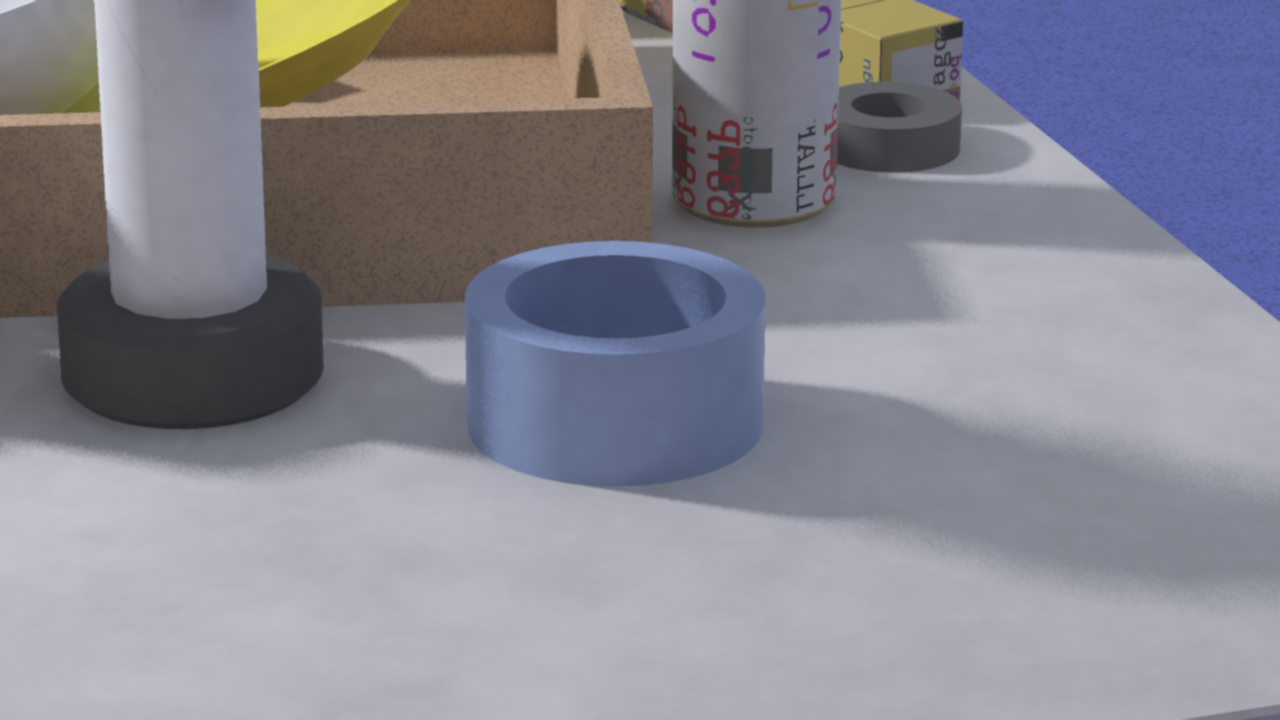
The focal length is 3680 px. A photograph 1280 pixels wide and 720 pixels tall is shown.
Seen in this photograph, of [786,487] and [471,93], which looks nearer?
[786,487]

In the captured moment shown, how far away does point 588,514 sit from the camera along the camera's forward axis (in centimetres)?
121.2

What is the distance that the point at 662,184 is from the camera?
1.50 meters

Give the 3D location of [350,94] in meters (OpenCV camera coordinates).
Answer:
(-0.125, -0.115, 1.592)

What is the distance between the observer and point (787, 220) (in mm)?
1452

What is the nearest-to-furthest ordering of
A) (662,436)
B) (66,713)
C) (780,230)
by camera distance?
(66,713) < (662,436) < (780,230)

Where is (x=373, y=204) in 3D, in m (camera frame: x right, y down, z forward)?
(-0.099, -0.058, 1.363)

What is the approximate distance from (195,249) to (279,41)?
277 millimetres

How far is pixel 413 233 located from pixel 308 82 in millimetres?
87

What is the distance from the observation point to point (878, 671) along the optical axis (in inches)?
43.76

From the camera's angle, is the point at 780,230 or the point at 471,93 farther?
the point at 471,93

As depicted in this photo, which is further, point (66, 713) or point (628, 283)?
point (628, 283)

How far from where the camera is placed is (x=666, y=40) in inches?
65.83

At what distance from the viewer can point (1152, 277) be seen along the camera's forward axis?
1408mm

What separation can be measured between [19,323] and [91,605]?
0.24 meters

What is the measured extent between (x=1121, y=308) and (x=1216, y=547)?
0.20 meters

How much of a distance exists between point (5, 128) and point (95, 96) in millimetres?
180

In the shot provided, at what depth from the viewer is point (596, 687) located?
110.1cm

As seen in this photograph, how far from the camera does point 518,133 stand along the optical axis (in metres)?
1.36

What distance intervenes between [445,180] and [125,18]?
0.17 meters

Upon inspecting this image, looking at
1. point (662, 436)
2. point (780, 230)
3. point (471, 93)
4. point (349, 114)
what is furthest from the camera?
point (471, 93)

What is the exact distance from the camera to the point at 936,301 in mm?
1384

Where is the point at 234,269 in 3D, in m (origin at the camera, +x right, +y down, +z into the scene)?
(-0.140, -0.031, 1.274)
